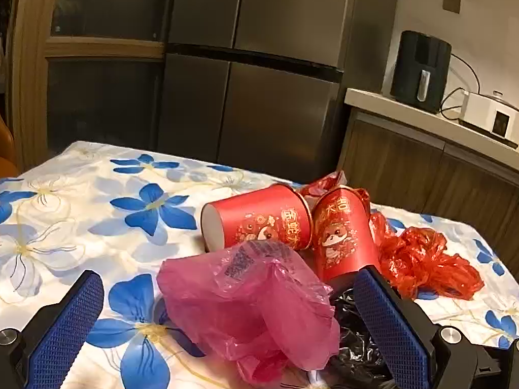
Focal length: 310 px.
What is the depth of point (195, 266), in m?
0.160
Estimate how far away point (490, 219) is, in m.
0.666
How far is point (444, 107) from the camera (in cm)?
104.8
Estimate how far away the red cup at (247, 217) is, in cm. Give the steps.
Physical span ≈ 9.8 cm
Edges: (200, 218), (310, 216)
Apparent span = √((310 − 200)² + (218 − 216)²) = 110 px
Depth = focal length × physical span ÷ apparent span = 310 × 9.8 ÷ 110 = 27.6 cm
